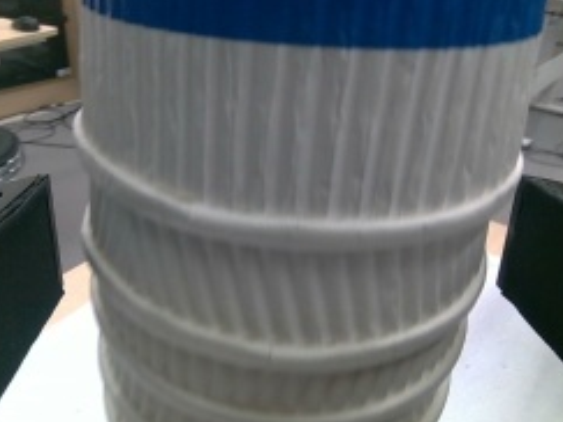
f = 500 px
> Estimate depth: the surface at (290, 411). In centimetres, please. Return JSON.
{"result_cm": 8.2}
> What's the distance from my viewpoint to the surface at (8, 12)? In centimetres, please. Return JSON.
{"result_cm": 227.0}
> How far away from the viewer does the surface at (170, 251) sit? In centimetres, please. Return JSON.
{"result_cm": 6.2}
